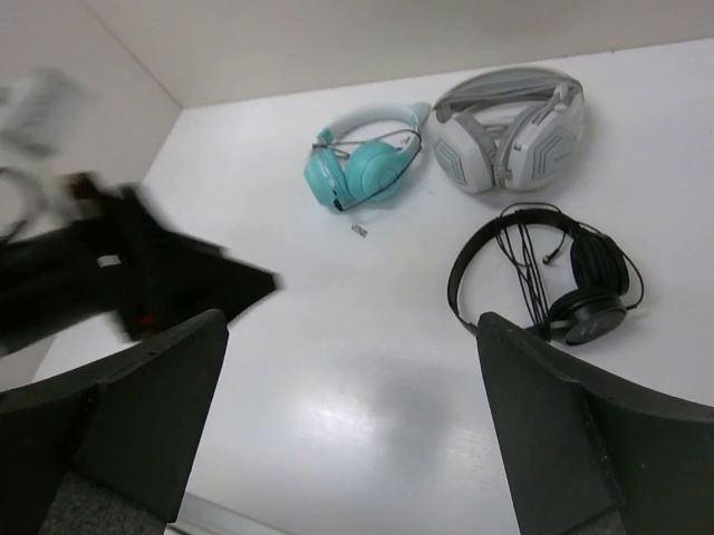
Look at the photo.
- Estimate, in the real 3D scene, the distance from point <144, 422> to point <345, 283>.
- 50.0 centimeters
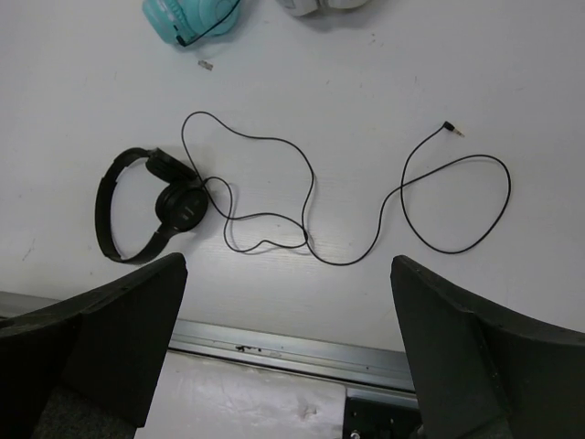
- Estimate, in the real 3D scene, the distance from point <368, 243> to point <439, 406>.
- 34.4 centimeters
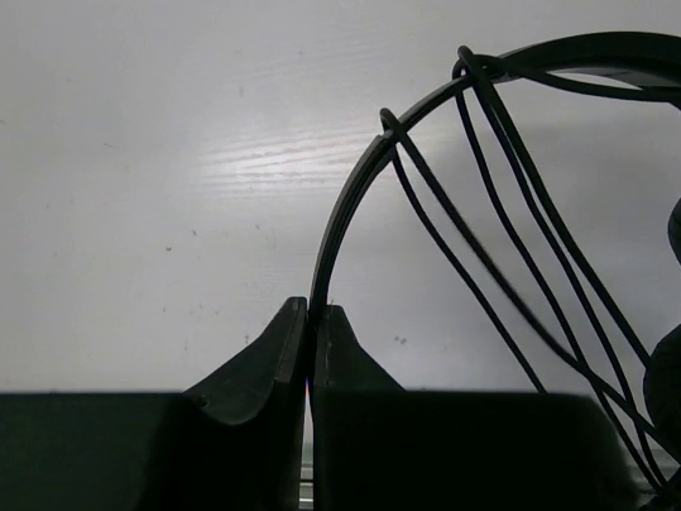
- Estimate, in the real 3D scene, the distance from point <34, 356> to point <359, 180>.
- 41.6 centimeters
